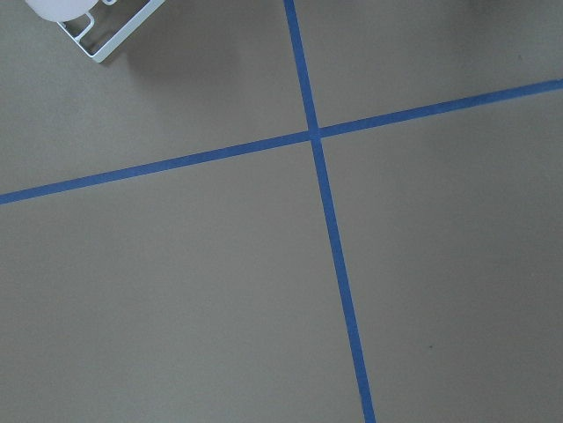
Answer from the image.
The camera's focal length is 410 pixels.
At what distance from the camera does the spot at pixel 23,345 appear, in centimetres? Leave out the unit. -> 42.4
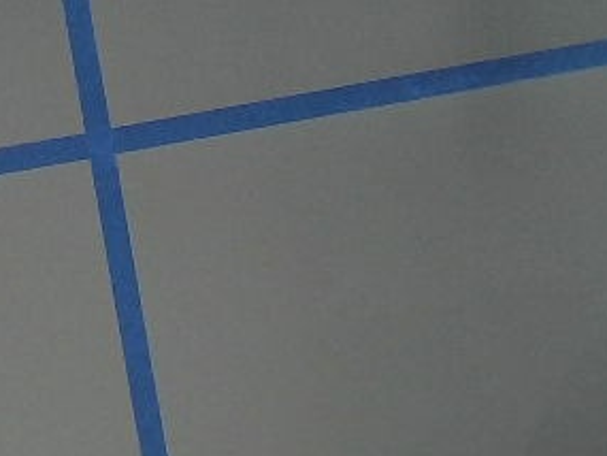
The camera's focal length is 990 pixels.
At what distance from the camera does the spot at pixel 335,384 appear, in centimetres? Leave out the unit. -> 38.6
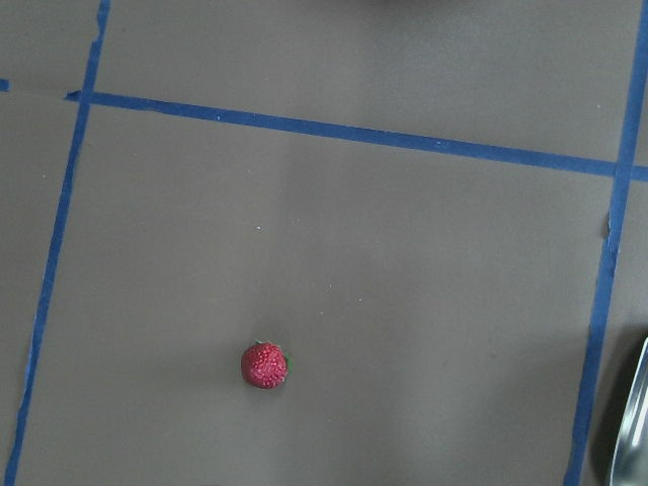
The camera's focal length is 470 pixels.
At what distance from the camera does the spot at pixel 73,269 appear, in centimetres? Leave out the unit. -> 36.4
